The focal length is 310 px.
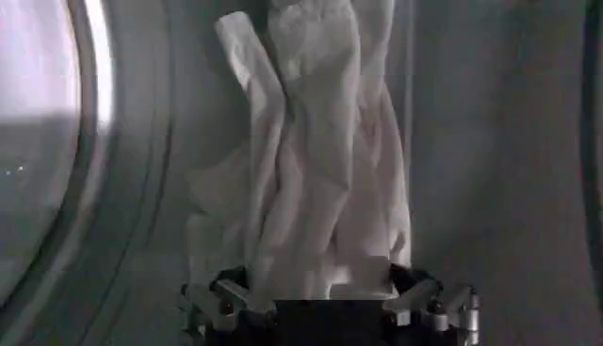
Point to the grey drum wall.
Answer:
(491, 141)

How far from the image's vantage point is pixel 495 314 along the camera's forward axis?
23.4 centimetres

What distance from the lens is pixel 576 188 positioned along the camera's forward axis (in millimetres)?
251

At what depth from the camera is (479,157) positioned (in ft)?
0.863

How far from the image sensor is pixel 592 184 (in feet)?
0.815

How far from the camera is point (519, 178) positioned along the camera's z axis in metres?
0.255
